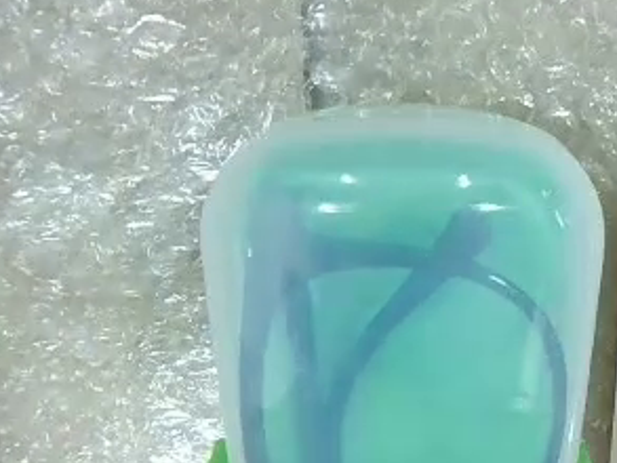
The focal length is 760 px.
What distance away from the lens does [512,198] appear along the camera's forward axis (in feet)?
0.335

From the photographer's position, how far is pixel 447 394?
4.17 inches

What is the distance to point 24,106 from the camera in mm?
152

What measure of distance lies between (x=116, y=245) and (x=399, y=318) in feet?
0.252

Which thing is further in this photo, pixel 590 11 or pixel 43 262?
pixel 43 262

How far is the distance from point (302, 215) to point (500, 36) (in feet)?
0.189

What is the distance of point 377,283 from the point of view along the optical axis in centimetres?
10.5

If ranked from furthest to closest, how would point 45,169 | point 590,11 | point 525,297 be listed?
point 45,169 > point 590,11 > point 525,297

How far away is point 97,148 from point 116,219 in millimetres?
15

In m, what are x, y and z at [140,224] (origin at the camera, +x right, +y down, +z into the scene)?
(-0.036, -0.002, 0.158)

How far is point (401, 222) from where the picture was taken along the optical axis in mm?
104

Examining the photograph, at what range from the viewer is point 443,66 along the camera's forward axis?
0.457ft

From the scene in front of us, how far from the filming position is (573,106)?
0.137 metres

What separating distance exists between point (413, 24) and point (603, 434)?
0.094 meters

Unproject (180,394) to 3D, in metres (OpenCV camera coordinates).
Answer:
(-0.030, 0.036, 0.169)

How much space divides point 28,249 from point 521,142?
10.7cm

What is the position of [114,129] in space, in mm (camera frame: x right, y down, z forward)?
(-40, -21, 153)

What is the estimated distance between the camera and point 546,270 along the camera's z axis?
103 millimetres

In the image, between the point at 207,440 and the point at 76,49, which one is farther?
the point at 207,440

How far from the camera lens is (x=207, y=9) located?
0.143 m

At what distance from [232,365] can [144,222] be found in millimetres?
54

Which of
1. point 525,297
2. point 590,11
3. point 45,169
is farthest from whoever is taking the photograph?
point 45,169

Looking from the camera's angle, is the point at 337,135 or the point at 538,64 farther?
the point at 538,64
